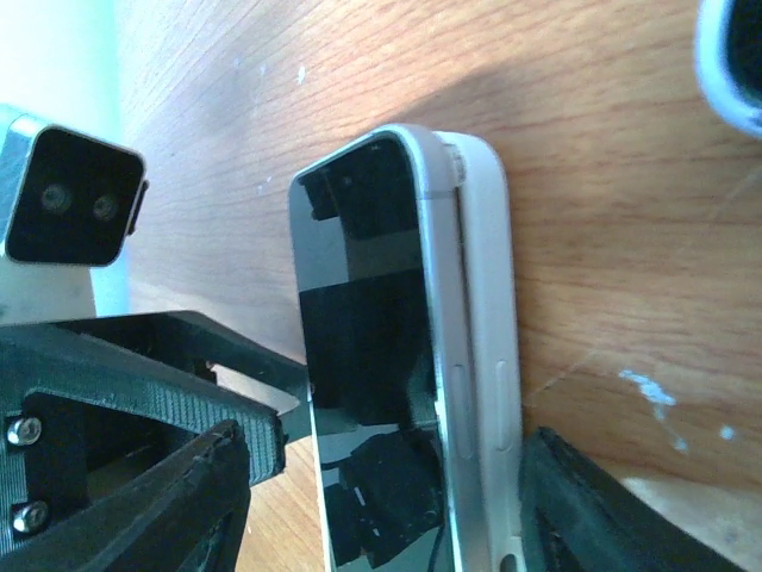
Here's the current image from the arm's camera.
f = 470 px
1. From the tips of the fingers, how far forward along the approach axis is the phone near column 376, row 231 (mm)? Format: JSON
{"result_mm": 21}
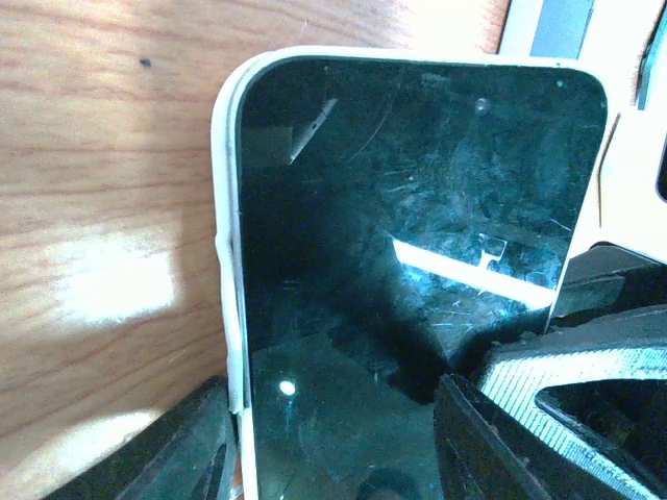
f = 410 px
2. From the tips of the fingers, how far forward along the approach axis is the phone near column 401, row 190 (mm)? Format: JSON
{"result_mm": 13}
